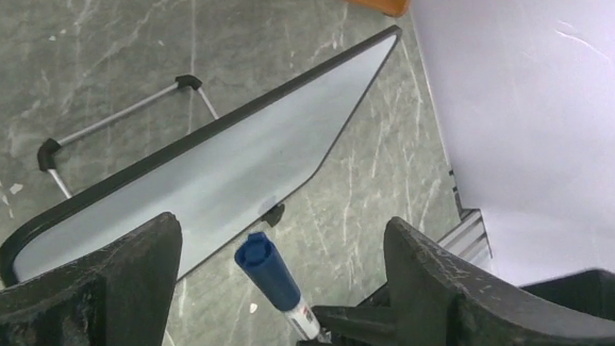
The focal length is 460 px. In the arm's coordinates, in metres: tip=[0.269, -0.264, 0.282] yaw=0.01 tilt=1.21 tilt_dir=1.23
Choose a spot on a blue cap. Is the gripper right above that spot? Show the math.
Blue cap: pixel (259, 259)
Where the gripper would land: (47, 235)
Gap right in the image ≈ -0.003 m
Gap up in the image ≈ -0.012 m
Image right, in the arm's axes = (cos(yaw), sin(yaw)) = (cos(0.01), sin(0.01)) = (1.000, 0.010)
Image up, in the arm's axes = (-sin(yaw), cos(yaw)) = (-0.010, 1.000)
Move = gap right × image right + gap up × image up = -0.003 × (1.000, 0.010) + (-0.012) × (-0.010, 1.000) = (-0.003, -0.012) m
Goal = tip + move = (0.269, -0.264) + (-0.003, -0.012) = (0.266, -0.276) m
Length of the move = √((-0.003)² + (-0.012)²) = 0.012 m
Lined up (within 0.02 m)? 0.012 < 0.02, so yes
